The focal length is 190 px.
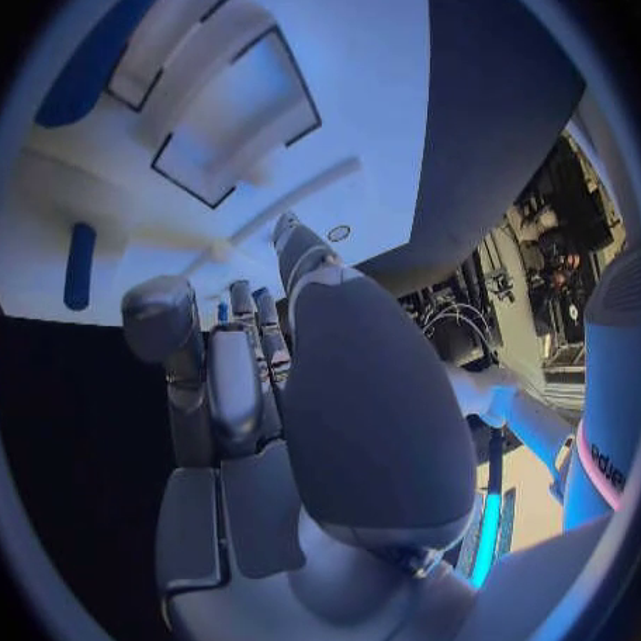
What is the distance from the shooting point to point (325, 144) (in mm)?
94

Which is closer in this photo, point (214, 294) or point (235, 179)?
point (235, 179)

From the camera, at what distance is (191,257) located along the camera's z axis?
0.140m

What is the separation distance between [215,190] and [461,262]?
551 millimetres

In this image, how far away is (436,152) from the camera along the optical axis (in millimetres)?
112

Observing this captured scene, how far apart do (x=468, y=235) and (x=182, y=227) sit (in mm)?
408

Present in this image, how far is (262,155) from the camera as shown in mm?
77

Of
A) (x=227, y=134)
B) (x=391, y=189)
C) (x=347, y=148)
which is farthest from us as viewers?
(x=391, y=189)

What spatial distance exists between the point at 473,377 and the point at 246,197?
49.1 centimetres

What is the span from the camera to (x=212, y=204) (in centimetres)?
8.4

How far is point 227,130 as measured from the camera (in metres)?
0.061

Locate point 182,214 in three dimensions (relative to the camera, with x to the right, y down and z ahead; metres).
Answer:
(-0.093, -0.058, 0.100)

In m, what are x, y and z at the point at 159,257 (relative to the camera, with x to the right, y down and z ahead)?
(-0.135, -0.043, 0.122)

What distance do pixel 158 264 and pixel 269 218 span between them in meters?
0.107

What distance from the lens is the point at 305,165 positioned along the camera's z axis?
0.340 feet

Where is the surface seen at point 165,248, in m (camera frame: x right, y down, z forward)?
(-0.124, -0.047, 0.116)

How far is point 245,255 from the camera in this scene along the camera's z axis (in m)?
0.162

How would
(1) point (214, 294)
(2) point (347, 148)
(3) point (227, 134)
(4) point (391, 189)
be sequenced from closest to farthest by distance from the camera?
(3) point (227, 134) < (2) point (347, 148) < (4) point (391, 189) < (1) point (214, 294)

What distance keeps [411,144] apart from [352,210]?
6.6 cm

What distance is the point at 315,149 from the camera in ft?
0.313

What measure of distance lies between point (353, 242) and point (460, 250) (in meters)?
0.301

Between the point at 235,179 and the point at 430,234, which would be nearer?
the point at 235,179

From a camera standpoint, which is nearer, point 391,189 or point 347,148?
point 347,148
